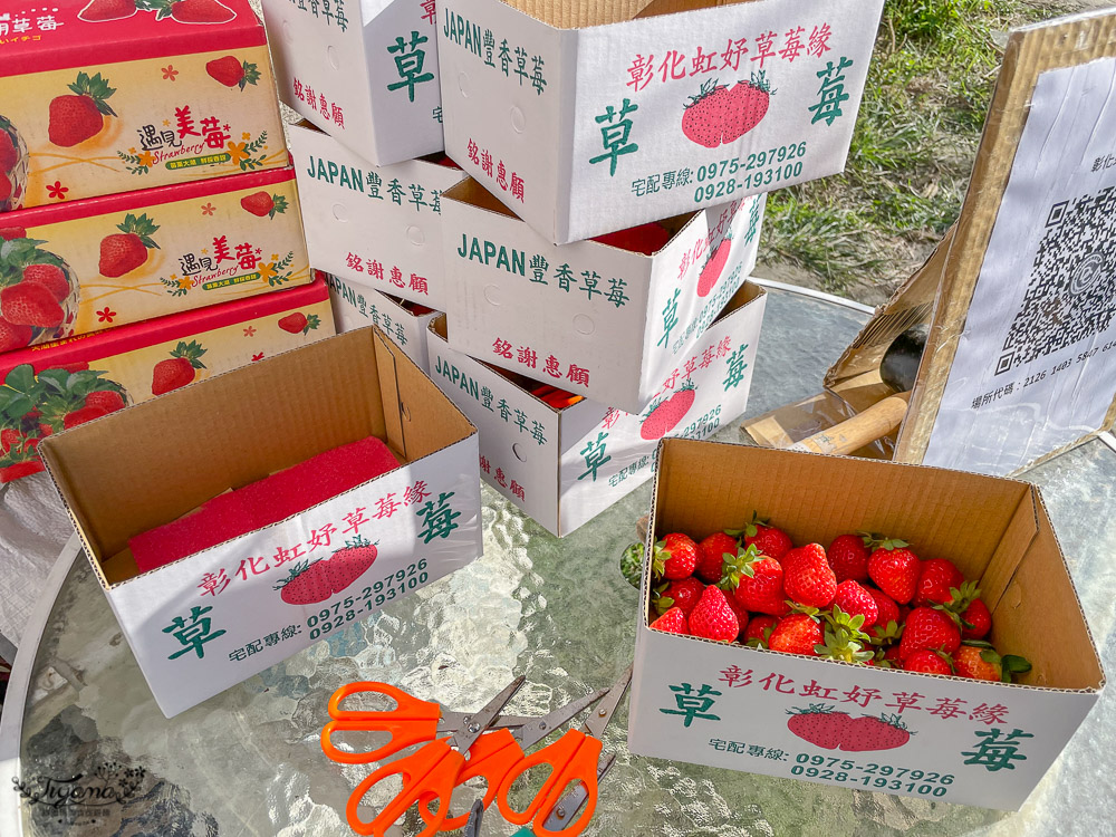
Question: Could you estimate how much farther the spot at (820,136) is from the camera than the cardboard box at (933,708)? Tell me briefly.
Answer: 14.8 cm farther.

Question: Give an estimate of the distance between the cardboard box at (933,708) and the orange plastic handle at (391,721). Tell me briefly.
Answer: Somewhere around 29.5 cm.

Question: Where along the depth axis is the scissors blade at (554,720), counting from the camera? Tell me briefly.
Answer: Around 76.4 cm.

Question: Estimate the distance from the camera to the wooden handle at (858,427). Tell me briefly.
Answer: 94.6 cm or so.

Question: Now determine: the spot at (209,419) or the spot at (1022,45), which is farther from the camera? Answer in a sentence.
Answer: The spot at (209,419) is deeper.

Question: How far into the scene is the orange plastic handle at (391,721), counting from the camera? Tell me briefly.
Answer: 75.9 cm.

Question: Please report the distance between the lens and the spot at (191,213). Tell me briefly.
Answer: Roughly 101.1 cm.

